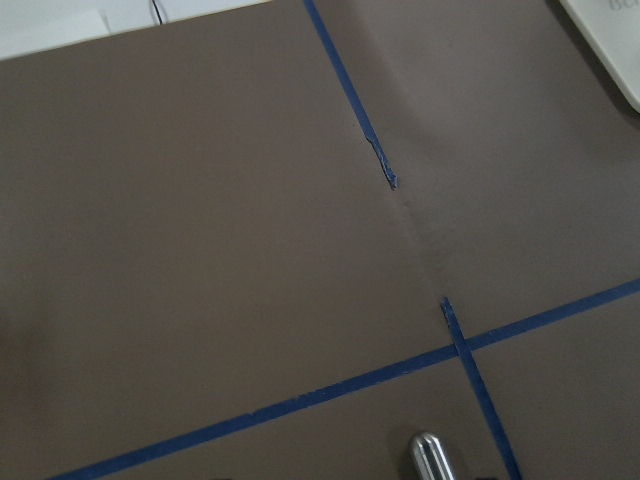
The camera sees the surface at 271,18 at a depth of 48.2 cm.
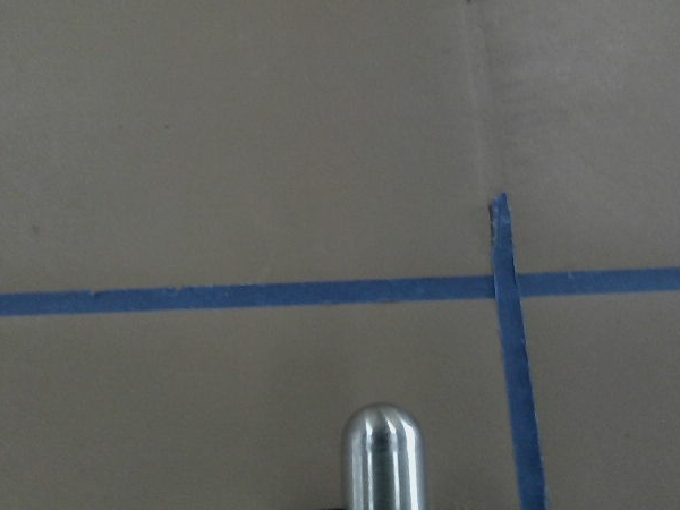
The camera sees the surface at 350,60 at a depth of 24.9 cm.
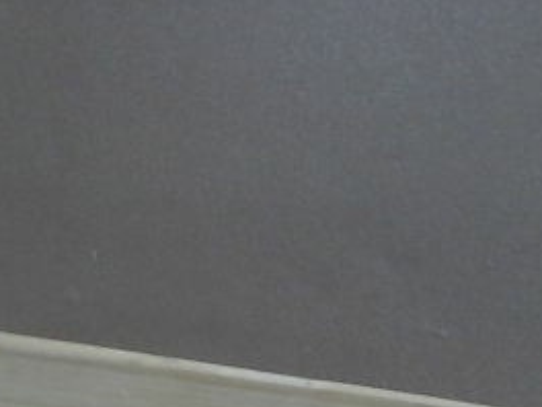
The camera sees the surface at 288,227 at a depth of 20.2 cm.
